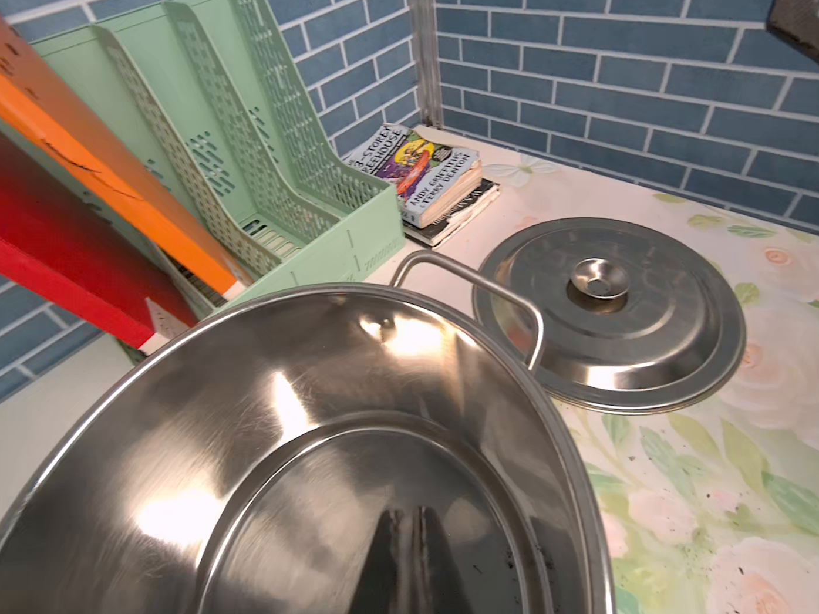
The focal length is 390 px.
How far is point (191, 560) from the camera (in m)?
0.258
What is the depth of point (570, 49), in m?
0.577
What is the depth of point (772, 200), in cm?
52.1
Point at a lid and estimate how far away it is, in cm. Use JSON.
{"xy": [642, 313], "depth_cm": 39.2}
